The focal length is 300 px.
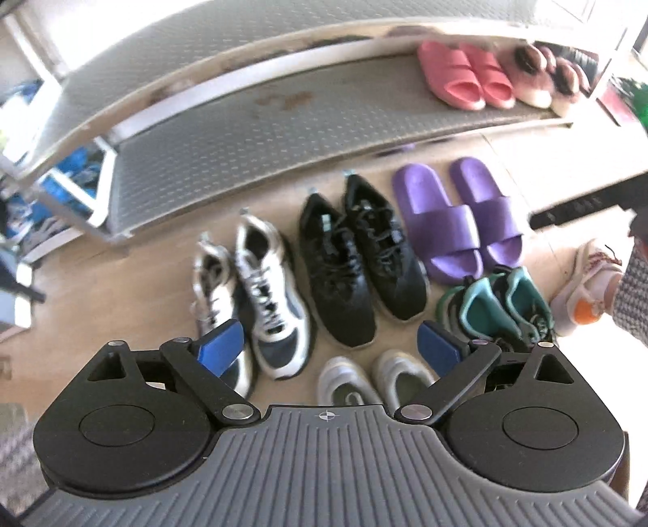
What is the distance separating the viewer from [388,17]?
11.65 inches

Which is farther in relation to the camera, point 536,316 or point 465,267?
point 465,267

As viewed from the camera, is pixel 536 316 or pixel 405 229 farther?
pixel 405 229

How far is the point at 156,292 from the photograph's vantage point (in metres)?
0.511

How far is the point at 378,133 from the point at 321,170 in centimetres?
13.2

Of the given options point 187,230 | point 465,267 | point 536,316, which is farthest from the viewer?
point 187,230

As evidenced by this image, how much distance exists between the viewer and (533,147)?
57.9 centimetres

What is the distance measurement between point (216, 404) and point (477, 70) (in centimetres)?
75.7

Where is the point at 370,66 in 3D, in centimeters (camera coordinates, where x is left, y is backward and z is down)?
(-9.9, -62.1, -45.2)

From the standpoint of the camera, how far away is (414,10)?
30.5cm

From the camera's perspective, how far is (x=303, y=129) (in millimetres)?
556

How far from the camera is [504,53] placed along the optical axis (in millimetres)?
521

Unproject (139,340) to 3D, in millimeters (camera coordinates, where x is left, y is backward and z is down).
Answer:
(361, -479, 162)

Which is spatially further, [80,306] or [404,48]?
[404,48]

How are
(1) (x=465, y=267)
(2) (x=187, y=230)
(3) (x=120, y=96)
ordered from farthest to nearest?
(2) (x=187, y=230)
(1) (x=465, y=267)
(3) (x=120, y=96)

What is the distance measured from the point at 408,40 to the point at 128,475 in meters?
0.846

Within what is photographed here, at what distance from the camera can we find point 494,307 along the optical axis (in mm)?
381

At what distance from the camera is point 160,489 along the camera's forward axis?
36 mm

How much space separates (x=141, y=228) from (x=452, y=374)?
600 mm

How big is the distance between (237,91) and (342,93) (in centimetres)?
24.8

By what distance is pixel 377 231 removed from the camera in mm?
436

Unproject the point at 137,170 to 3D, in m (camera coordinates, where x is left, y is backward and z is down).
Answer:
(0.428, -0.558, -0.189)

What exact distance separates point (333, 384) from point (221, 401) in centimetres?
33.3
